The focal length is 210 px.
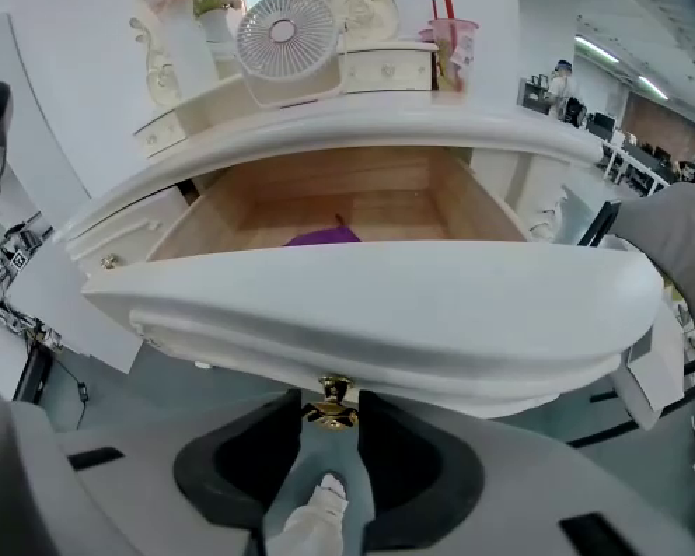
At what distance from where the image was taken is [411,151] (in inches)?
10.72

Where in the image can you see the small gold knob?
(331, 406)

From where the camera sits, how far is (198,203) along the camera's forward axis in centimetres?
20.8

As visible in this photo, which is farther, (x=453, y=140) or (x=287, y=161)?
(x=287, y=161)

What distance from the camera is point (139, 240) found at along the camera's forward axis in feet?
0.757

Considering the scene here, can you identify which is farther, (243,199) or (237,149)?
(243,199)

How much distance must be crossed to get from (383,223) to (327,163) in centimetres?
12.3

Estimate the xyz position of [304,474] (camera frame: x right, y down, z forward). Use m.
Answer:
(-0.123, 0.627, 0.513)

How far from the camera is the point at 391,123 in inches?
5.64

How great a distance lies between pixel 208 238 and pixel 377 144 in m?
0.215

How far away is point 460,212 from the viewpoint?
21.7 cm

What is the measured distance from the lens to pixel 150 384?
706mm

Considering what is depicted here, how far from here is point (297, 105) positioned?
26.4cm

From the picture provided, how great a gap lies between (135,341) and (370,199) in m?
1.391

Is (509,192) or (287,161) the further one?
(287,161)

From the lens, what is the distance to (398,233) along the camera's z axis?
10.20 inches

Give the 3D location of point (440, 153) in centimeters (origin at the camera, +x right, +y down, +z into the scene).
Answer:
(12.4, -16.4, 24.9)

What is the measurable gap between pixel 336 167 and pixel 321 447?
2.534 ft
